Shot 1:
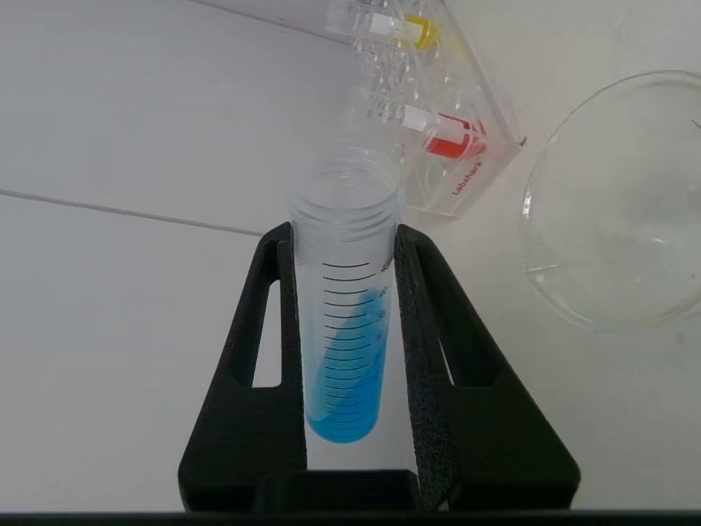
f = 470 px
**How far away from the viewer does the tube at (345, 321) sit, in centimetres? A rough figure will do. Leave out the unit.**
14

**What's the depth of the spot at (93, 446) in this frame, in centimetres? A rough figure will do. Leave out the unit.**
29

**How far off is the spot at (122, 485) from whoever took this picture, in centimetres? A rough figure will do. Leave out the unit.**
28

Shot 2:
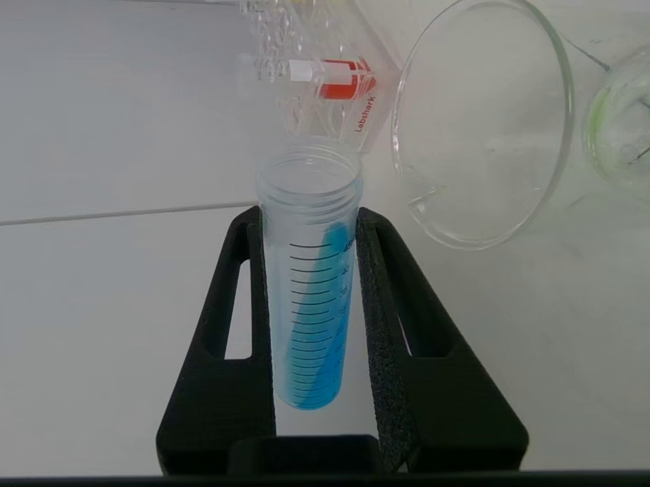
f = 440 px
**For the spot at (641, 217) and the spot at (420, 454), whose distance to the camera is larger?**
spot at (641, 217)

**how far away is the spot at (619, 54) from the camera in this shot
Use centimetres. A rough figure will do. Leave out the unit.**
21

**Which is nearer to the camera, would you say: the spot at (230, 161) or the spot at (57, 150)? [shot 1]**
spot at (57, 150)

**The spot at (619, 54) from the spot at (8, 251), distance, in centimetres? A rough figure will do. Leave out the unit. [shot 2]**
44

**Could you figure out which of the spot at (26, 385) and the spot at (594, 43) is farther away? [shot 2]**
spot at (26, 385)

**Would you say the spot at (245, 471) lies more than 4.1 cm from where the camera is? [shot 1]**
yes

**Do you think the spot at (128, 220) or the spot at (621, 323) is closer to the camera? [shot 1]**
spot at (621, 323)

